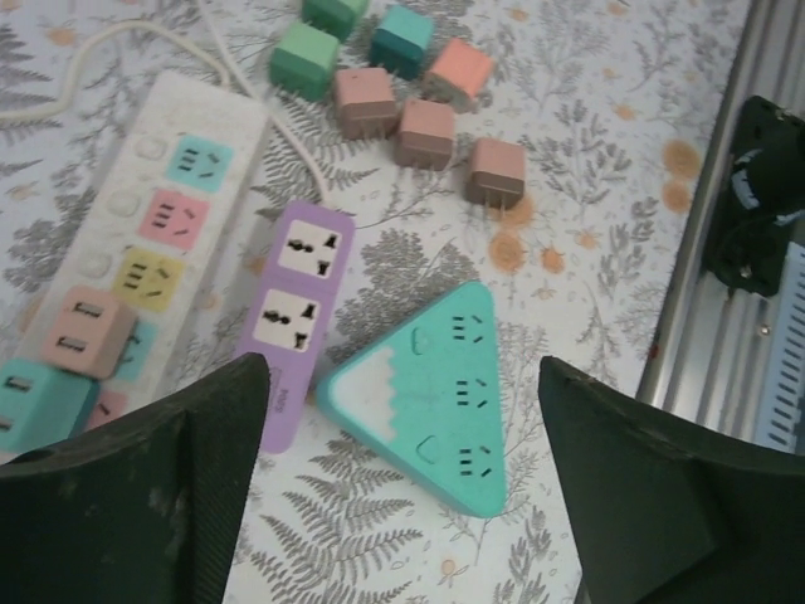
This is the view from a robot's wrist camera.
forward reach from the gripper tips to the white power strip (mm) = 153
the teal plug at (418, 395) from gripper fingertips (mm) = 155
the white power strip offset left or right of the fingertips (mm; positive means right) = -153
